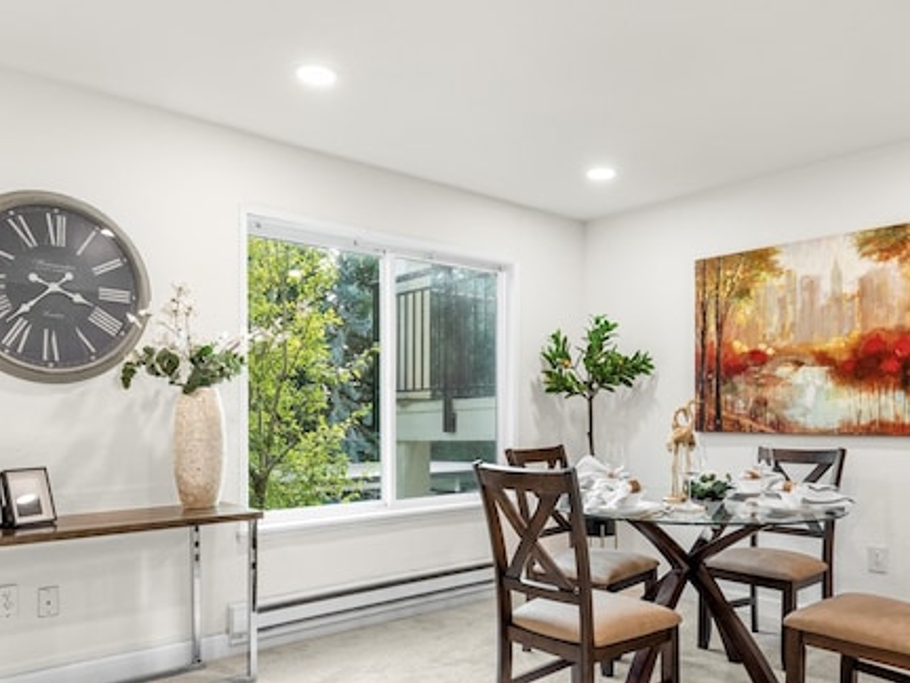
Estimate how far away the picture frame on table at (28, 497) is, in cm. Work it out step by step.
Endpoints: (26, 467), (33, 527)
True span ≈ 22.6 cm
Apparent span = √((33 - 26)² + (527 - 467)²) = 60 px
Focal length ≈ 740 px
Depth = focal length × true span / apparent span = 740 × 22.6 / 60 = 278.7 cm
